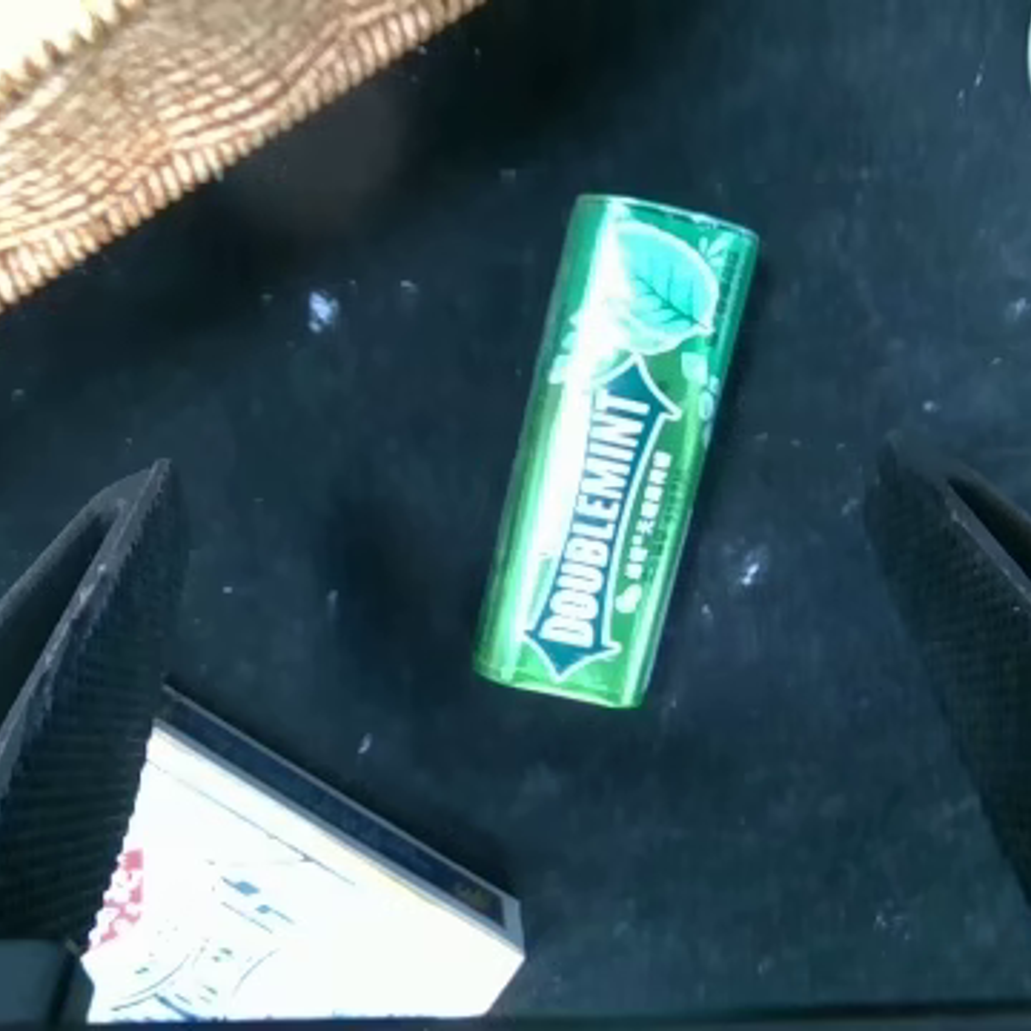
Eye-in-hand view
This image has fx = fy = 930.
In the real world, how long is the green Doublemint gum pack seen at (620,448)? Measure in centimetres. Tip to tip, the green Doublemint gum pack seen at (620,448) measures about 8.0 cm.
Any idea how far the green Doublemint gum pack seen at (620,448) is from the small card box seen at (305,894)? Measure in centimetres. Measured in 3D, the distance from the green Doublemint gum pack seen at (620,448) to the small card box seen at (305,894) is 9.2 cm.
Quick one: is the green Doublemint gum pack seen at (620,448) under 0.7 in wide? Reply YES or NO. NO.
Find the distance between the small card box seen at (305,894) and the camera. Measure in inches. Along the camera's viewing axis, the small card box seen at (305,894) is 6.2 in out.
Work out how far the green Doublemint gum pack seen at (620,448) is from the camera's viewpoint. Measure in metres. The green Doublemint gum pack seen at (620,448) sits 0.148 m from the camera.
